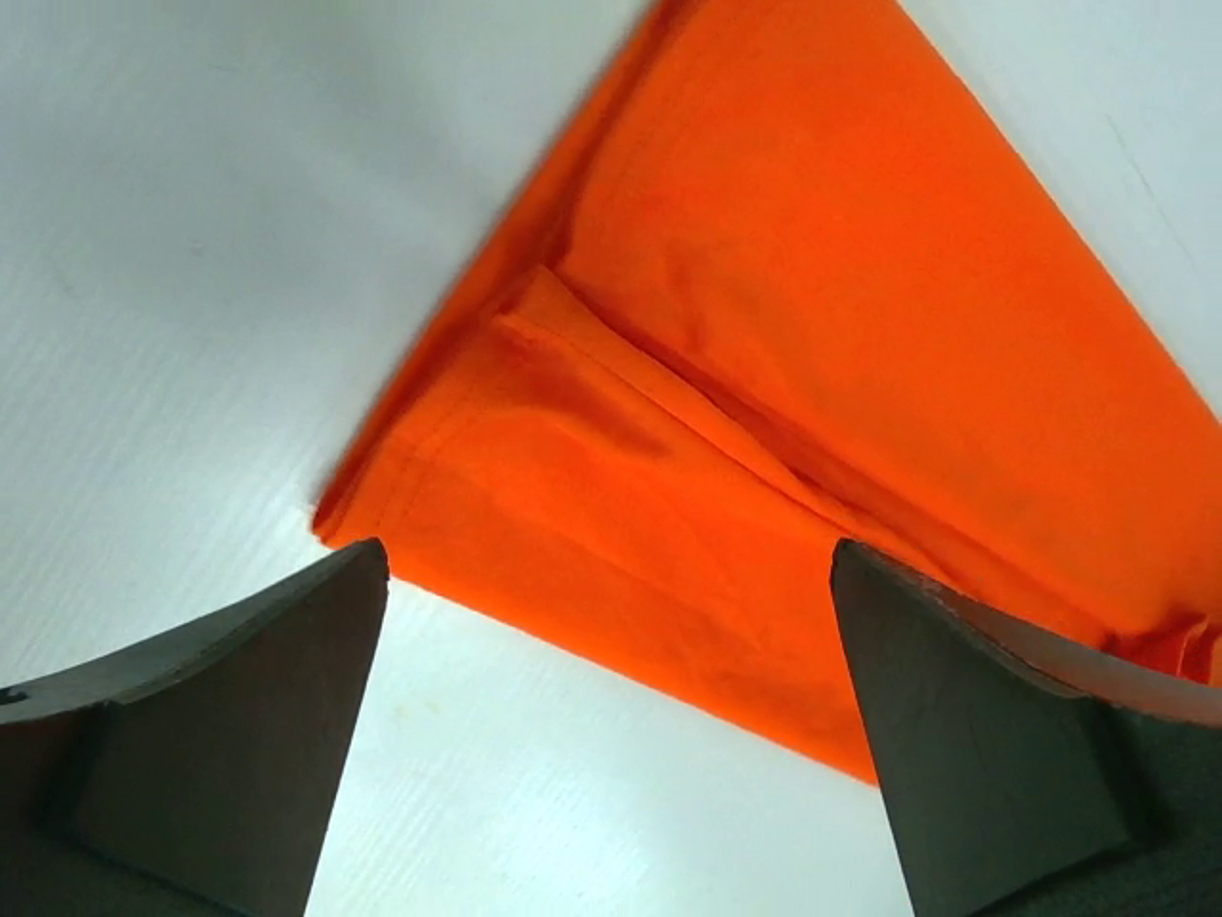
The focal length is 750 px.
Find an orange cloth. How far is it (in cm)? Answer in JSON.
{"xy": [783, 314], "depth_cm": 23.9}
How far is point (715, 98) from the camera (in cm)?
20.4
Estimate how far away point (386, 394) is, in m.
0.21
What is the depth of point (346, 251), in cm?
19.0
